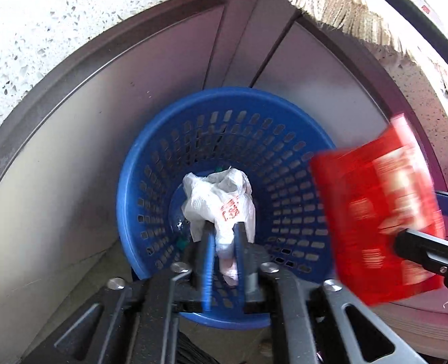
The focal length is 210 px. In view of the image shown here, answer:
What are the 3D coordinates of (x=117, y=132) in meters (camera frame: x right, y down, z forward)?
(-0.101, -0.046, 0.173)

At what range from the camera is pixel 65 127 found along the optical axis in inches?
4.25

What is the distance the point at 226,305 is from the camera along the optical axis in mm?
193

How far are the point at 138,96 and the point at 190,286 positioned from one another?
0.157m

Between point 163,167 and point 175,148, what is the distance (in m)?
0.029

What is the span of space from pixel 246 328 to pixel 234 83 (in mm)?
324

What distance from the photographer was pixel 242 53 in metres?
0.237

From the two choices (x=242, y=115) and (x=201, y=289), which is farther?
(x=242, y=115)

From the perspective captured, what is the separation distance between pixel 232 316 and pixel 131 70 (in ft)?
0.759

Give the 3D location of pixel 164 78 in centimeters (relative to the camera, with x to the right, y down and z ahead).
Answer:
(-5.7, -9.8, 17.3)

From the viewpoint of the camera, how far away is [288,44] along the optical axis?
0.596 ft

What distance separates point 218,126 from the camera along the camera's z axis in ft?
0.857

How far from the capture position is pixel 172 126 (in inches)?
8.03

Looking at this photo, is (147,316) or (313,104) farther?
(313,104)

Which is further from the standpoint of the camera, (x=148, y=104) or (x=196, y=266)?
(x=148, y=104)

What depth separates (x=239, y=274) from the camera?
0.259ft

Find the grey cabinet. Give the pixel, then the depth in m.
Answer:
[65, 172], 0.138 m

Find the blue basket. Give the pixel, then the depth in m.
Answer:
(259,156), 0.325 m

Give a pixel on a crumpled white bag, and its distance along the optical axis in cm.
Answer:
(219,202), 11.6 cm

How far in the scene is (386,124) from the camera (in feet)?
0.529
